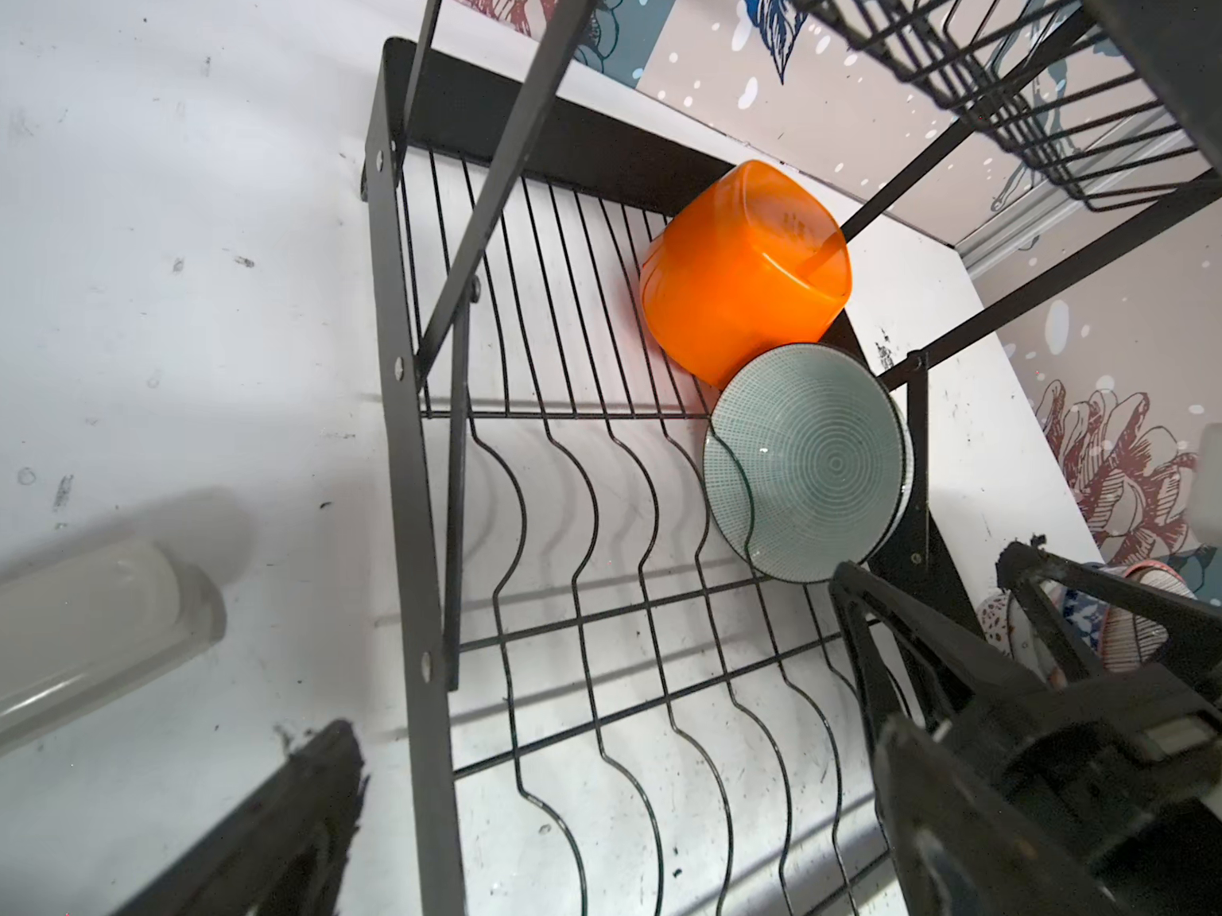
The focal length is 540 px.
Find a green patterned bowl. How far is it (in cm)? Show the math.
Pixel: (807, 441)
Edges: (711, 511), (898, 410)
Apparent span = √((898 - 711)² + (511 - 410)²) = 213 px
Physical span ≈ 10.8 cm
Depth = focal length · physical span / apparent span = 540 · 10.8 / 213 = 27.4 cm
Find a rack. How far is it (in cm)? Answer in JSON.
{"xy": [707, 733], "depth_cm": 25.0}
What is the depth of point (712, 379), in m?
0.314
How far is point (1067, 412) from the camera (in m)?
0.677
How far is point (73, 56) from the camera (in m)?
0.235
